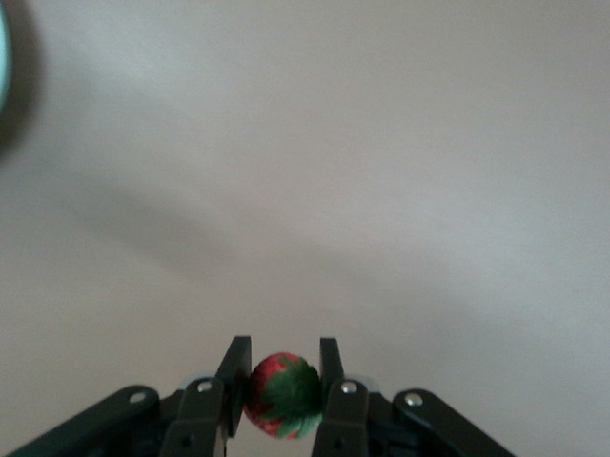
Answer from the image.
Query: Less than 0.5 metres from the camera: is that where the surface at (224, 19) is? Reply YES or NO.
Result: YES
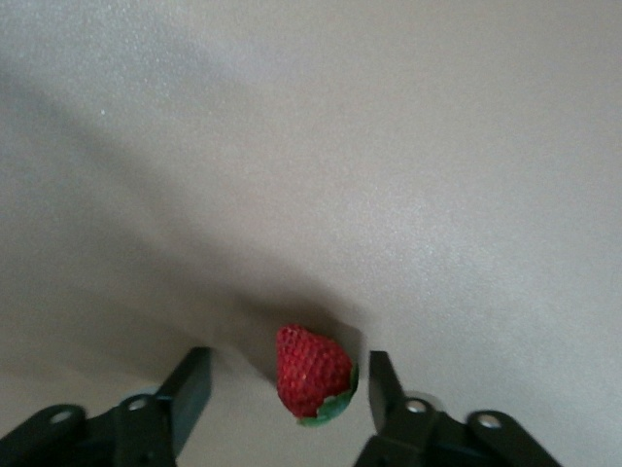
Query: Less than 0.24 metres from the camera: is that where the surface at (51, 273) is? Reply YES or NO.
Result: YES
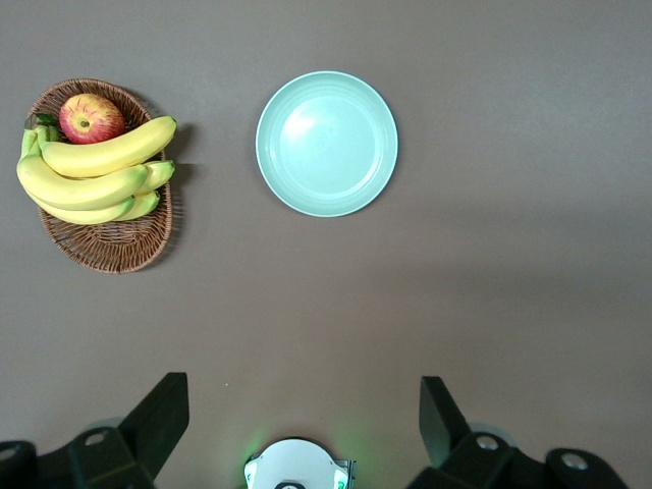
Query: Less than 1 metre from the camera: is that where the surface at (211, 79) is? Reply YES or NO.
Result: YES
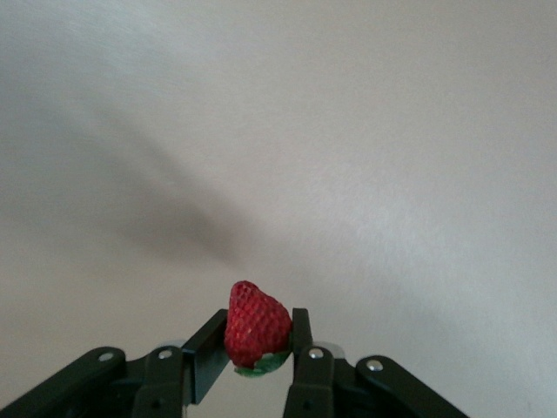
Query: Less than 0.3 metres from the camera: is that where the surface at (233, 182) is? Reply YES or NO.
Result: YES
